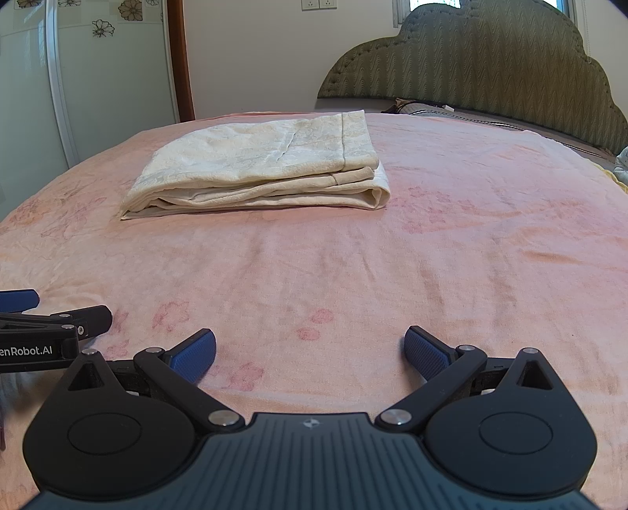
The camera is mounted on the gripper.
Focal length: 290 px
What's the distance to the surface at column 236, row 194 from the camera position?
a. 235 millimeters
b. 122 millimeters
c. 454 millimeters
a. 235 millimeters

Not the pixel distance, the real one: how far is the surface at column 195, row 90 from the surface at column 125, row 95?
a. 503 millimeters
b. 817 millimeters
a. 503 millimeters

Compared with the surface at column 125, row 95, is the surface at column 331, row 303 farther from the camera?
a. Yes
b. No
b. No

need distance the surface at column 545, row 246 to the surface at column 113, row 102
a. 733 millimeters
b. 1420 millimeters
b. 1420 millimeters

what depth is the surface at column 195, row 90 at
a. 1344 millimeters
b. 171 millimeters
c. 675 millimeters
d. 339 millimeters
a. 1344 millimeters

Quick check: how far is the surface at column 563, row 338 from the surface at column 236, row 194?
a. 429 millimeters
b. 260 millimeters
b. 260 millimeters

